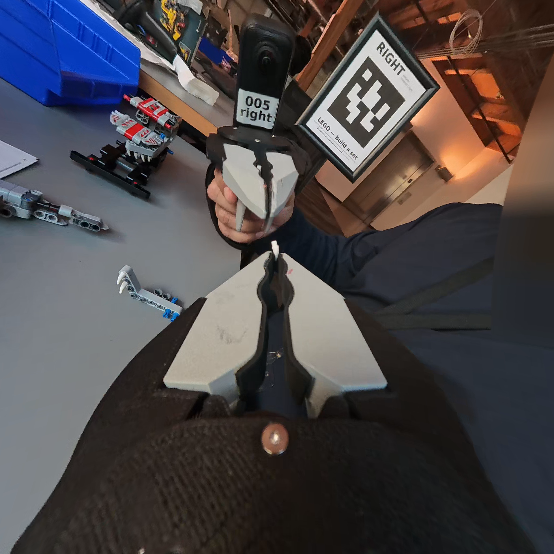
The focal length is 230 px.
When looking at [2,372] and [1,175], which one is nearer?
[2,372]

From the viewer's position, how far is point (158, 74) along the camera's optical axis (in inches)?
20.53

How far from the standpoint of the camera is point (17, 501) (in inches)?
4.33

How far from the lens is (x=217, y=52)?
2.178 meters

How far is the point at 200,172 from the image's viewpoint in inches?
19.23

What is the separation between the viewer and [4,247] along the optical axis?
17.6 cm

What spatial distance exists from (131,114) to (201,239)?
0.347 m

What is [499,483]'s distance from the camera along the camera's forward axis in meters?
0.158

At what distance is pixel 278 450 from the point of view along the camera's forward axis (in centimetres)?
5.2

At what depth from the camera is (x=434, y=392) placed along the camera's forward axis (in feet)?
0.205

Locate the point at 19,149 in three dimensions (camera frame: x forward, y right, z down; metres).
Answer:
(0.240, -0.266, -0.131)

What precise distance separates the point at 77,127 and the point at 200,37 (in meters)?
0.594

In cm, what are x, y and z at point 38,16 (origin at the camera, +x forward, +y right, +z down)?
(25.6, -26.2, -28.7)

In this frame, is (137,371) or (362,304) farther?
(362,304)

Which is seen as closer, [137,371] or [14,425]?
[137,371]

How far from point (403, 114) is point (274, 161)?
0.675 meters

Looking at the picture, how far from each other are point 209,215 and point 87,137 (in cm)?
19.0
